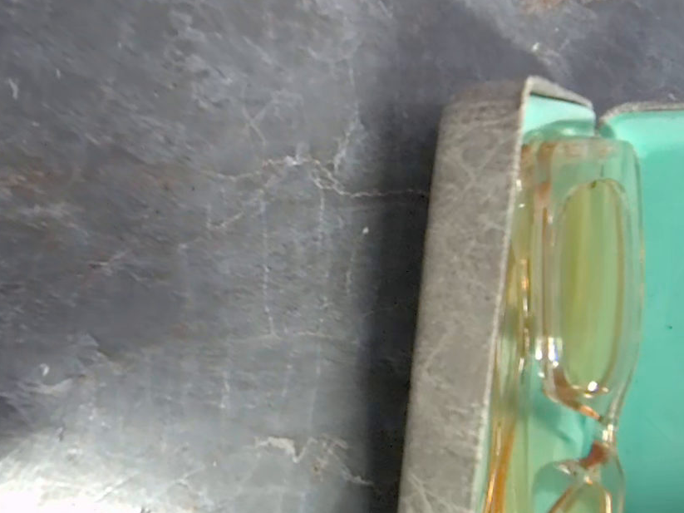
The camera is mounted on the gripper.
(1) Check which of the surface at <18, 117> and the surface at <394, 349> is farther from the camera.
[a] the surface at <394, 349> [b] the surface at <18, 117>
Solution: a
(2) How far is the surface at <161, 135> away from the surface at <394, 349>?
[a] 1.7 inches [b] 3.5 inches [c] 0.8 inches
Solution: b
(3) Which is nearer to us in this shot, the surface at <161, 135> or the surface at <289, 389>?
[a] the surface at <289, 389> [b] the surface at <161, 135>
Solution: b
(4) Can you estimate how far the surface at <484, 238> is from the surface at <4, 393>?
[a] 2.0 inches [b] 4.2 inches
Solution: b
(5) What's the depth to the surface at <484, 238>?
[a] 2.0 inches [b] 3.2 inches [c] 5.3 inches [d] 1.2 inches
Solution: c
